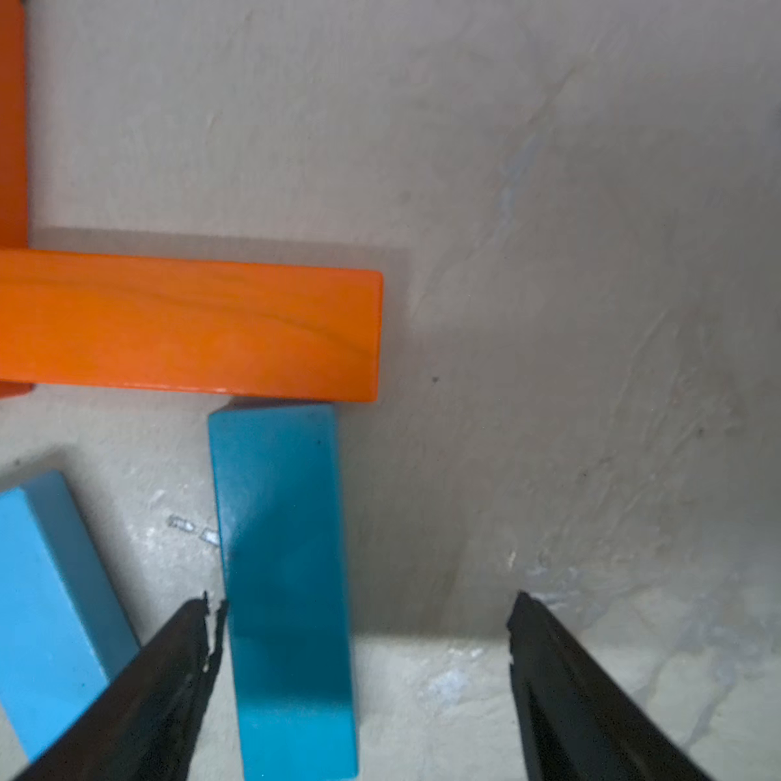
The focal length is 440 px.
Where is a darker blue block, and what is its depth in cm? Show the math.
Pixel: (286, 581)
Edge pixels: (226, 597), (347, 589)
Size in pixels = sqrt((347 - 226)^2 + (597 - 589)^2) = 121 px
Real size: about 2.9 cm
Depth = focal length * real size / size in pixels = 440 * 2.9 / 121 = 10.5 cm
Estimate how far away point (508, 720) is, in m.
0.126
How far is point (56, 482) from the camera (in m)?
0.116
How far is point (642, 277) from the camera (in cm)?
11.4
